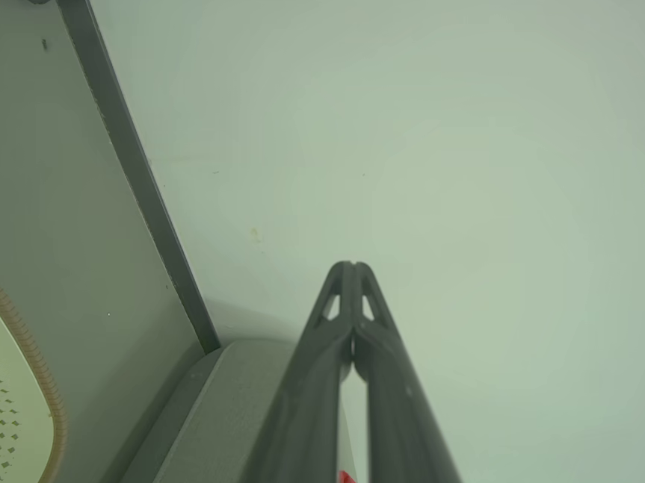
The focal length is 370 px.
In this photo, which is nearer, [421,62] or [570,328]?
[421,62]

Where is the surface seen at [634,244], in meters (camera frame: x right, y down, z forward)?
(0.525, 0.004, 0.562)

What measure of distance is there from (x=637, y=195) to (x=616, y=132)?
0.114 meters

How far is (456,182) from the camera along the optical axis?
58.4 cm

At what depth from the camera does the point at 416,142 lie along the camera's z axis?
22.23 inches

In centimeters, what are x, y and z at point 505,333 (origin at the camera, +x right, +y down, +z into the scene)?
(37.3, 18.7, 70.0)

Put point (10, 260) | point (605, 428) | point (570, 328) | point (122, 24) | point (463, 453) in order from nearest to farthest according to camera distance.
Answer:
point (10, 260)
point (122, 24)
point (570, 328)
point (605, 428)
point (463, 453)

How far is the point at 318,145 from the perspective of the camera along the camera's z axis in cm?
59.2

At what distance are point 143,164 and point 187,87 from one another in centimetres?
16.5

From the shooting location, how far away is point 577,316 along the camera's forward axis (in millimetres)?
649

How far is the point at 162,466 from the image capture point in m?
0.564

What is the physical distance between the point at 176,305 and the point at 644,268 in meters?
0.913

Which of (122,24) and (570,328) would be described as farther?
(570,328)

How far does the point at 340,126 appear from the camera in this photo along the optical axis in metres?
0.573

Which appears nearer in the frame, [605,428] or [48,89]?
[48,89]

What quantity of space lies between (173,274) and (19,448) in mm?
434

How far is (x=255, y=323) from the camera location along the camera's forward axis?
2.630 feet

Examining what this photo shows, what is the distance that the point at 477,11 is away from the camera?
47.3cm

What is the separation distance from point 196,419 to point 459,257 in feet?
1.813

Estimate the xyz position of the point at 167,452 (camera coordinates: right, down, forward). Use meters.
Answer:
(-0.256, 0.348, 0.585)

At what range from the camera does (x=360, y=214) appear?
0.639m

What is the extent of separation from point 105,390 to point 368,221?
1.740ft

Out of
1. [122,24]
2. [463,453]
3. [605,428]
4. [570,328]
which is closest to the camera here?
[122,24]
